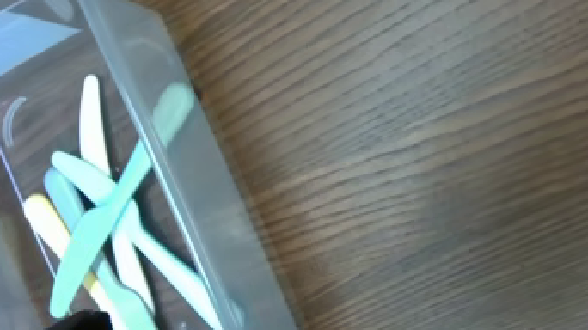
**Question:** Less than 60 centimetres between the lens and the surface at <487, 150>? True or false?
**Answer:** True.

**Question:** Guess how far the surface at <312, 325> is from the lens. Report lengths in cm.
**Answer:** 37.7 centimetres.

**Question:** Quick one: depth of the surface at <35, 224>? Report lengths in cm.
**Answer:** 42.1 centimetres.

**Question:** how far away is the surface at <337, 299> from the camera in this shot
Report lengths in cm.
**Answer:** 36.9 centimetres.

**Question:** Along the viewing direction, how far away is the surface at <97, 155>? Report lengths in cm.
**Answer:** 39.7 centimetres.

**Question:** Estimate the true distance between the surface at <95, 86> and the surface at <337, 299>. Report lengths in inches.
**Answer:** 8.6 inches.

